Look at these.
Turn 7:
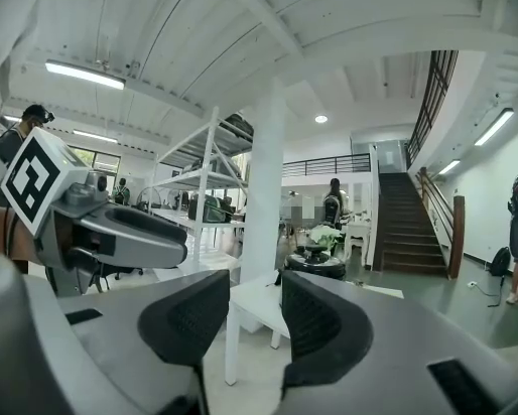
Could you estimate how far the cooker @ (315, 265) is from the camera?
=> about 0.54 meters
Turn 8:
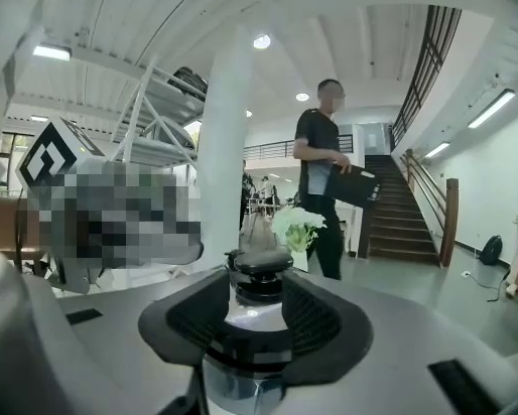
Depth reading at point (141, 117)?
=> about 1.11 meters
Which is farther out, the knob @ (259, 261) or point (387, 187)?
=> point (387, 187)
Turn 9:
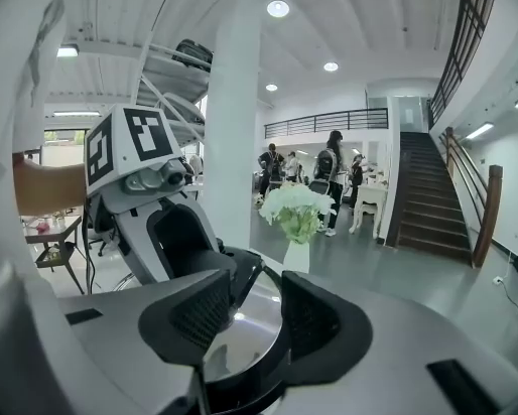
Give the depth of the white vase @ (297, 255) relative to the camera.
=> about 0.38 meters
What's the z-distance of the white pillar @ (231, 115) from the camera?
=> about 0.80 meters
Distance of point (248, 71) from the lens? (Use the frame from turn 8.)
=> about 1.00 meters
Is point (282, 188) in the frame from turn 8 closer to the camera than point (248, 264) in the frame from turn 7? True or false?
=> false
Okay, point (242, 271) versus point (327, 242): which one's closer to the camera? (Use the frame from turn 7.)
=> point (327, 242)
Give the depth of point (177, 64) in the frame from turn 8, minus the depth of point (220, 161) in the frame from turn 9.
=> 0.56 meters
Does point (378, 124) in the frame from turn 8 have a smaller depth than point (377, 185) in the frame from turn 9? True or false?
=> false
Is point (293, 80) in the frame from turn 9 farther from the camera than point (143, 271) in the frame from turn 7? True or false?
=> true
